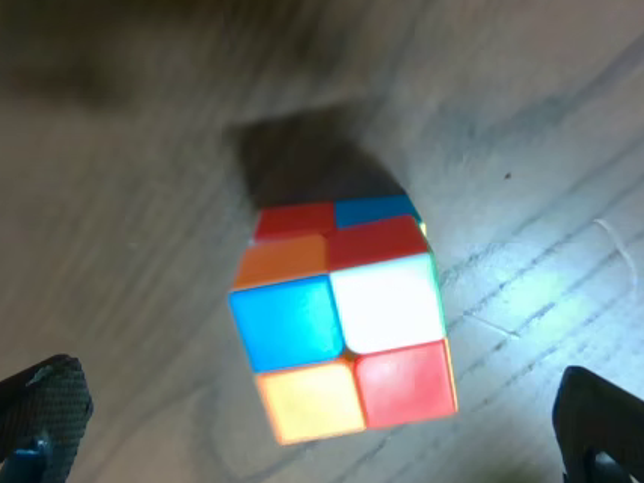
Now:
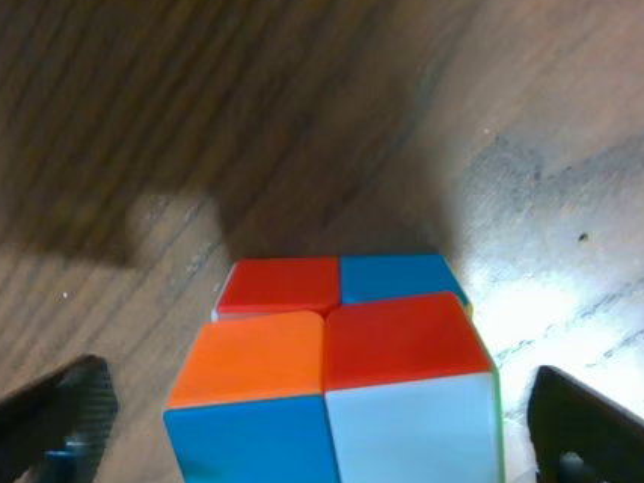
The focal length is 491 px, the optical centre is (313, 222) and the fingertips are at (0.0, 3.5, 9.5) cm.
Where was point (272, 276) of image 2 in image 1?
[289, 216]
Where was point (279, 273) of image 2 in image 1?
[293, 215]
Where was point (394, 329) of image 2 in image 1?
[371, 240]
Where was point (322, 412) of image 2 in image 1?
[328, 285]
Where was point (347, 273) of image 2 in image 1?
[339, 211]
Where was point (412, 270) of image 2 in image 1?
[383, 206]
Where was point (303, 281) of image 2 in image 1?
[310, 217]
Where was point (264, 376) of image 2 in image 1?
[291, 271]
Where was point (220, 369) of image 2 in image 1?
[263, 271]
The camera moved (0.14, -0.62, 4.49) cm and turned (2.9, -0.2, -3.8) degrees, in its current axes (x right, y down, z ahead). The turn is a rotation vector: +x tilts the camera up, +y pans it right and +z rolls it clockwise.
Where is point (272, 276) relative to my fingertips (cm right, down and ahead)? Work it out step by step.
Match in image 1: (289, 216)
Lens distortion: small
Without the rotation = (289, 216) rotated by (-2.9, 0.2, 3.8) degrees = (290, 239)
Shift in y = 239 - 276 = -37 px
Pixels from centre = 239 - 222 = 17 px
Depth = (focal length · move down - pixels from centre · move ahead) / shift = (491 · (-0.62) - 17 · 4.49) / (-37) = (-304.42 - 76.33) / (-37) = -380.75 / (-37) = 10.3 cm
Right of the camera = (x - centre x) · depth / focal length = (272 - 313) · 10.3 / 491 = -0.9 cm
Down from the camera = (y - centre y) · depth / focal length = (276 - 222) · 10.3 / 491 = 1.1 cm
Offset = (right, down, depth) - fingertips = (-0.9, 1.1, 10.3) - (0.0, 3.5, 9.5) = (-0.9, -2.4, 0.8) cm
Between the fingers? no
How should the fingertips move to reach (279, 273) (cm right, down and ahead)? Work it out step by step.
Match in image 1: (293, 215)
Lens distortion: small
Without the rotation = (293, 215) rotated by (-2.9, 0.2, 3.8) degrees = (294, 239)
Shift in y = 239 - 273 = -34 px
Pixels from centre = 239 - 222 = 17 px
Depth = (focal length · move down - pixels from centre · move ahead) / shift = (491 · (-0.62) - 17 · 4.49) / (-34) = (-304.42 - 76.33) / (-34) = -380.75 / (-34) = 11.2 cm
Right of the camera = (x - centre x) · depth / focal length = (279 - 313) · 11.2 / 491 = -0.8 cm
Down from the camera = (y - centre y) · depth / focal length = (273 - 222) · 11.2 / 491 = 1.2 cm
Offset = (right, down, depth) - fingertips = (-0.8, 1.2, 11.2) - (0.0, 3.5, 9.5) = (-0.8, -2.3, 1.7) cm
Between the fingers? no
